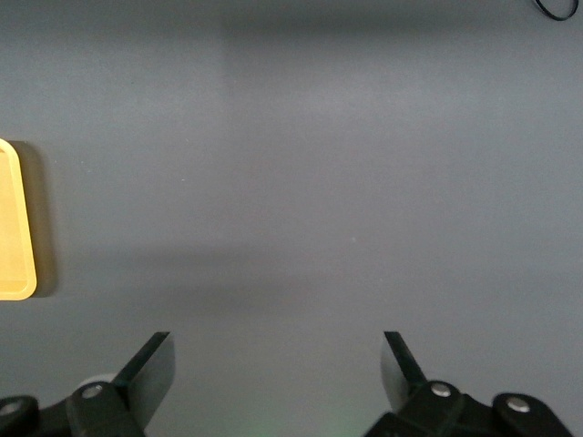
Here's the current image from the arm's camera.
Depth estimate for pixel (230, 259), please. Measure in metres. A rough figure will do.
~0.59 metres.
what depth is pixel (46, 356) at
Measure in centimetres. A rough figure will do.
~63 centimetres.
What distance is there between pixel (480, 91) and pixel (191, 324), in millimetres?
~607 millimetres.
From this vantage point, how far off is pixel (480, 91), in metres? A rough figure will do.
~0.54 metres.
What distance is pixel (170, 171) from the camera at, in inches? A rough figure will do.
~22 inches.
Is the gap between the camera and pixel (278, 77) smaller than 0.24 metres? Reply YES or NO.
NO.
